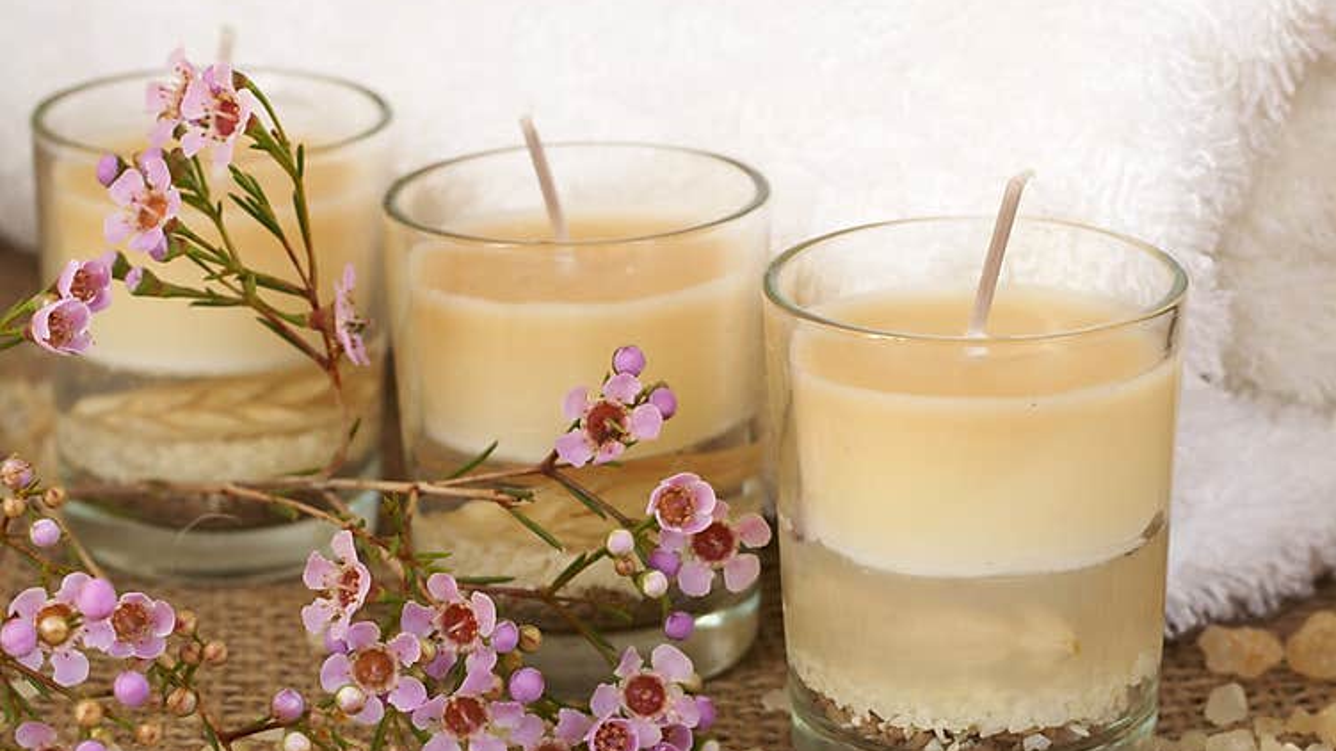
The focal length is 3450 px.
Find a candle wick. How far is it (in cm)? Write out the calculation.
Location: (997, 253)
Edges: (973, 337), (1022, 171)
Size in pixels = sqrt((1022 - 973)^2 + (337 - 171)^2) = 173 px
Physical size: about 2.1 cm
Depth = focal length * physical size / size in pixels = 3450 * 2.1 / 173 = 41.9 cm
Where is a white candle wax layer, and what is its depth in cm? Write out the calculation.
Location: (981, 435)
Edges: (799, 438), (1173, 431)
Size in pixels = sqrt((1173 - 799)^2 + (438 - 431)^2) = 374 px
Physical size: about 4.6 cm
Depth = focal length * physical size / size in pixels = 3450 * 4.6 / 374 = 42.4 cm
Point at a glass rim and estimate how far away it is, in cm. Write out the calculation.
Location: (979, 339)
Edges: (762, 289), (1189, 282)
Size in pixels = sqrt((1189 - 762)^2 + (289 - 282)^2) = 427 px
Physical size: about 5.3 cm
Depth = focal length * physical size / size in pixels = 3450 * 5.3 / 427 = 42.8 cm
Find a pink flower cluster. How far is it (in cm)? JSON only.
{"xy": [486, 702], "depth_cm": 43.6}
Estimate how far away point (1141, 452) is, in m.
0.424
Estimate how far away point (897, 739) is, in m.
0.432
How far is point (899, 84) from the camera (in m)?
0.485
